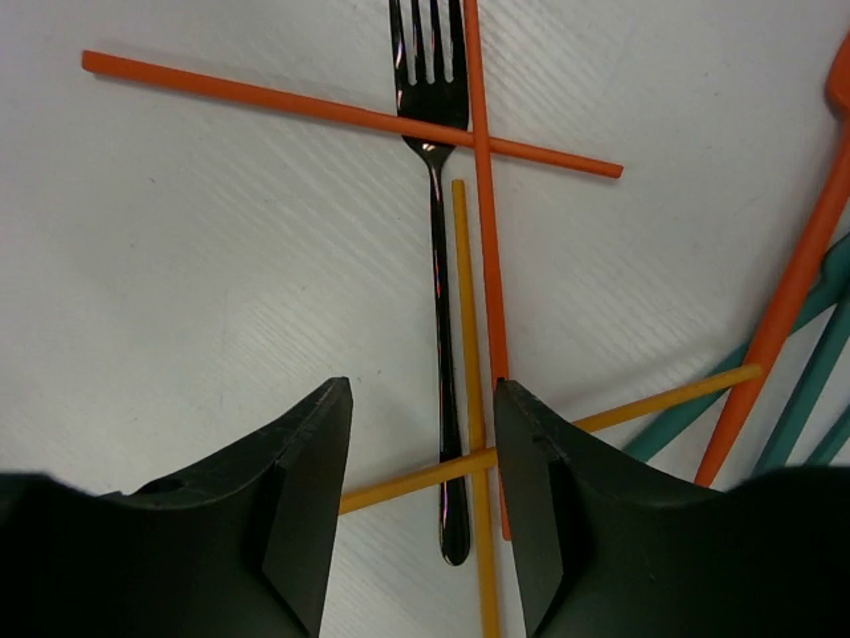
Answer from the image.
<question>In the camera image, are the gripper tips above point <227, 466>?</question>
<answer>Yes.</answer>
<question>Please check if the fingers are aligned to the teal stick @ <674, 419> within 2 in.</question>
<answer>No.</answer>
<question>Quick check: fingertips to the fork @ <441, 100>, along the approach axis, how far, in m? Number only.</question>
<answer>0.085</answer>
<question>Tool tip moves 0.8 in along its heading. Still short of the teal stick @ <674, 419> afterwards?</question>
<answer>No.</answer>
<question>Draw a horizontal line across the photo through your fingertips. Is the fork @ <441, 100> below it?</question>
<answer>No.</answer>
